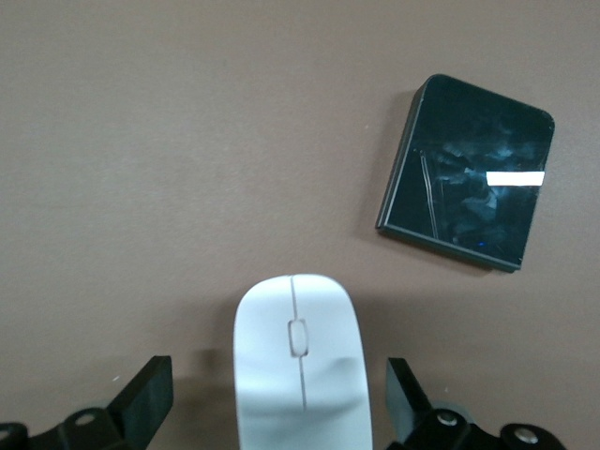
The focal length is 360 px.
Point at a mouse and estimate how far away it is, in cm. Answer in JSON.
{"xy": [298, 358], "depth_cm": 15.4}
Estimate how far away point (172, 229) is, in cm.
17.6
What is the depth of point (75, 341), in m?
0.168
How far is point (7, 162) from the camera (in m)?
0.170
